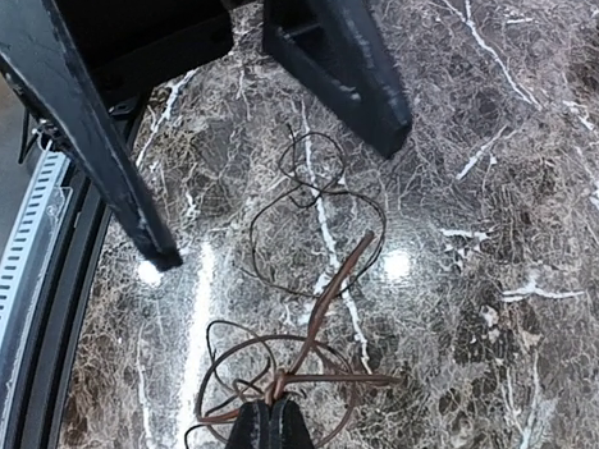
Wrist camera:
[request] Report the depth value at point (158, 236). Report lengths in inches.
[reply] approximately 3.3 in
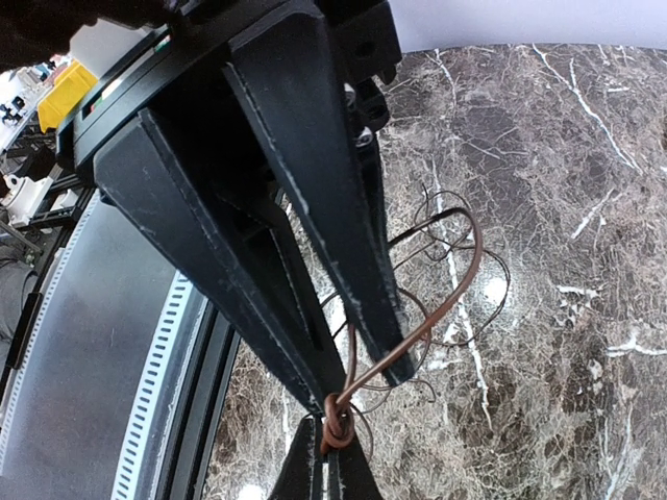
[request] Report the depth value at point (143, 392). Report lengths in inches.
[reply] approximately 13.9 in
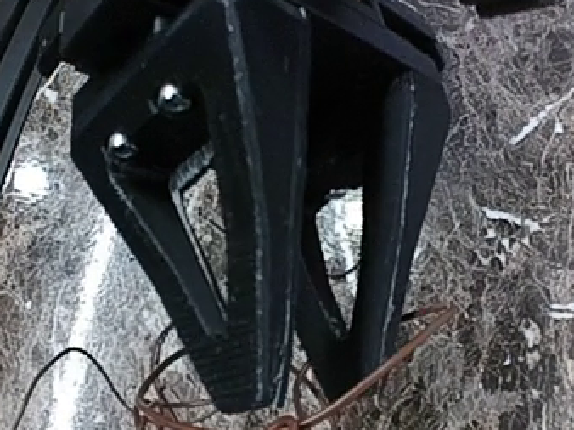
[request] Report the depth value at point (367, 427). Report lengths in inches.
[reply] approximately 11.4 in
